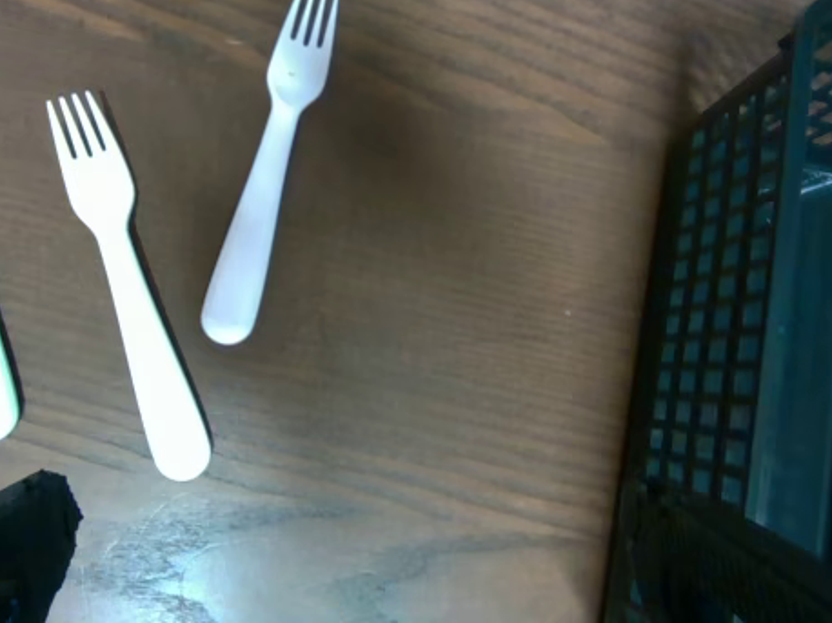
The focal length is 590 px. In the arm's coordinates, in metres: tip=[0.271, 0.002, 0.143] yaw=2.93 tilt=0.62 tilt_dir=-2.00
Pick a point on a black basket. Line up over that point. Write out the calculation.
Black basket: at (772, 425)
Spot straight below the gripper: (285, 429)
Error right in the picture ≈ 0.150 m
Error up in the picture ≈ 0.008 m
Picture right, in the arm's axes = (cos(yaw), sin(yaw)) = (cos(2.93), sin(2.93)) = (-0.978, 0.210)
Picture up, in the arm's axes = (-sin(yaw), cos(yaw)) = (-0.210, -0.978)
Move = error right × picture right + error up × picture up = 0.150 × (-0.978, 0.210) + 0.008 × (-0.210, -0.978) = (-0.148, 0.024) m
New position = tip + move = (0.271, 0.002) + (-0.148, 0.024) = (0.123, 0.026) m
Length of the move = √((-0.148)² + 0.024²) = 0.150 m
Already lined up (within 0.02 m)? 0.150 ≥ 0.02, so no
